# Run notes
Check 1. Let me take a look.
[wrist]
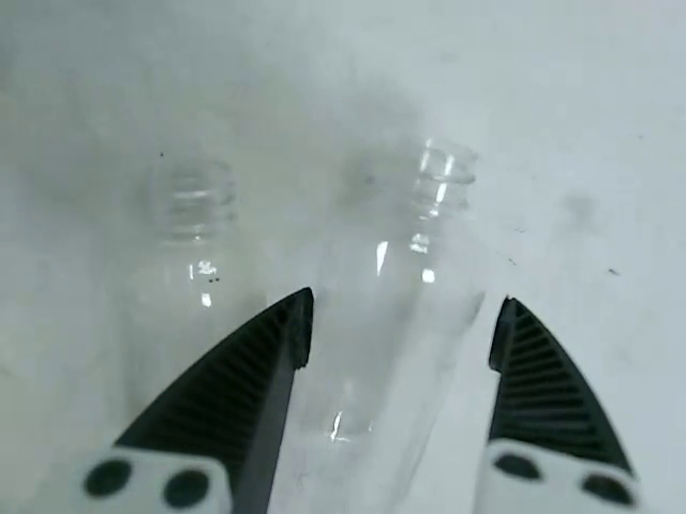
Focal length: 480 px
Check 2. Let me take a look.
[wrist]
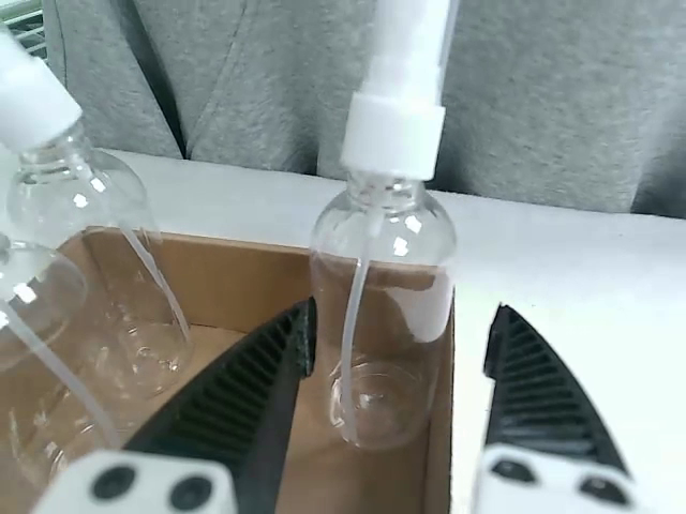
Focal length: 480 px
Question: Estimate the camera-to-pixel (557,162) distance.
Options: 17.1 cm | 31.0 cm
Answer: 31.0 cm

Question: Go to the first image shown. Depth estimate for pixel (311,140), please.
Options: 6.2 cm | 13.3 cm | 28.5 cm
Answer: 13.3 cm

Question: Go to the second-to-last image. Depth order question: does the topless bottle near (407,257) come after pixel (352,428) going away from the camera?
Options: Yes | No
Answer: No

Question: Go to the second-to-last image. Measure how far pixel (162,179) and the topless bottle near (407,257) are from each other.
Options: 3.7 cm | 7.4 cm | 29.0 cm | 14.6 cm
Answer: 7.4 cm

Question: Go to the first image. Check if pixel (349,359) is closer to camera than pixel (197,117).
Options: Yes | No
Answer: No

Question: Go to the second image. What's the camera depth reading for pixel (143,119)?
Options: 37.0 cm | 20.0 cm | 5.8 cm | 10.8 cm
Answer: 37.0 cm

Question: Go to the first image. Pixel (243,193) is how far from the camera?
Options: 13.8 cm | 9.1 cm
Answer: 13.8 cm

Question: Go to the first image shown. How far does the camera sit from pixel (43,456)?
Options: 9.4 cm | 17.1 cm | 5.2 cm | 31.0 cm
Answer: 17.1 cm

